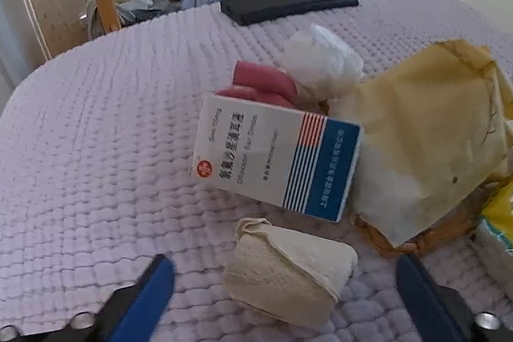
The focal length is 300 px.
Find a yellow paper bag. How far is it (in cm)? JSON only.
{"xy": [428, 141], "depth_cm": 11.9}
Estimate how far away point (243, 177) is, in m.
0.125
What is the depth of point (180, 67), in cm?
22.8
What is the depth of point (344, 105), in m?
0.166
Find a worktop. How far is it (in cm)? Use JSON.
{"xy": [79, 166], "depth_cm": 16.5}
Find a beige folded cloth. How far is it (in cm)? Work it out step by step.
Pixel: (291, 279)
Endpoints: (228, 256), (342, 291)
Size in pixels = √((342 - 228)² + (291 - 256)²) = 119 px
Physical size ≈ 4.1 cm
Distance from the camera = focal length × physical size / size in pixels = 300 × 4.1 / 119 = 10.3 cm
